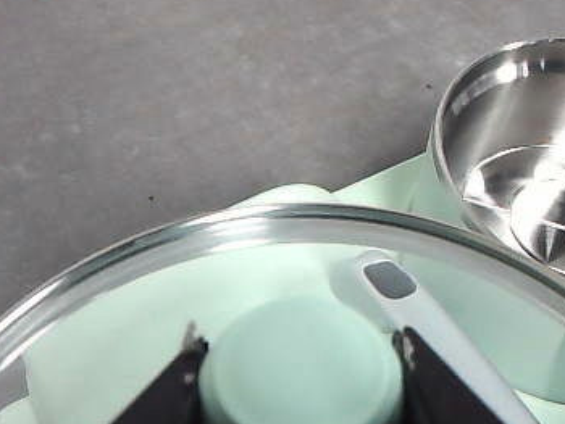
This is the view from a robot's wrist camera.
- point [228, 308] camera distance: 7.4 in
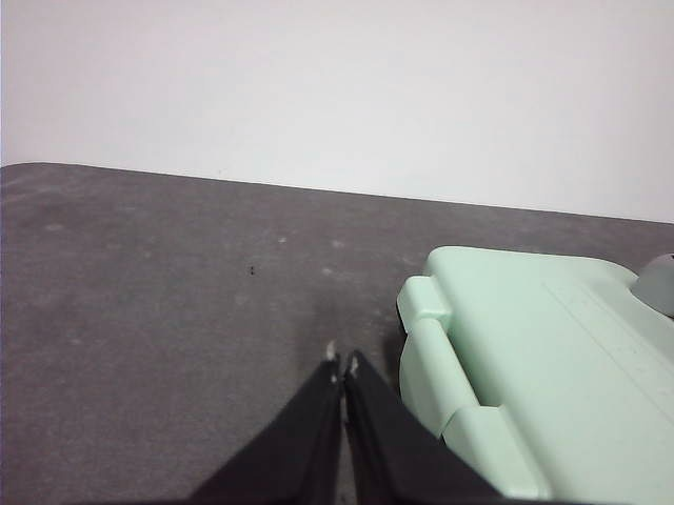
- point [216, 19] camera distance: 24.0 in
